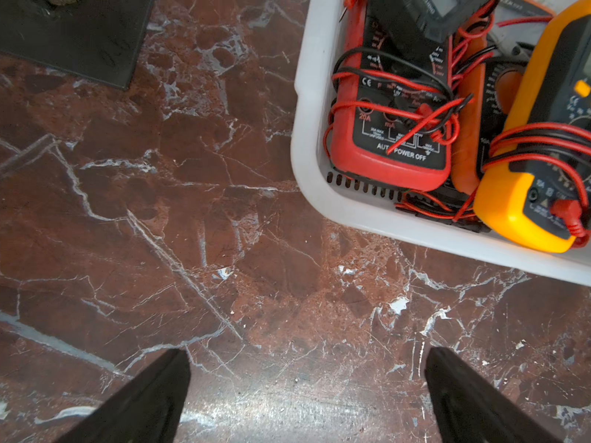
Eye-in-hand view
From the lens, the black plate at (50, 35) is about 8.2 inches away.
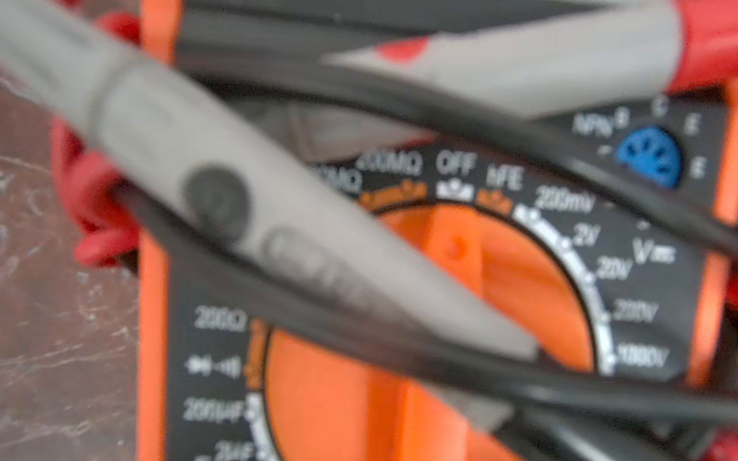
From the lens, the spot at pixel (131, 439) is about 3.9 inches away.
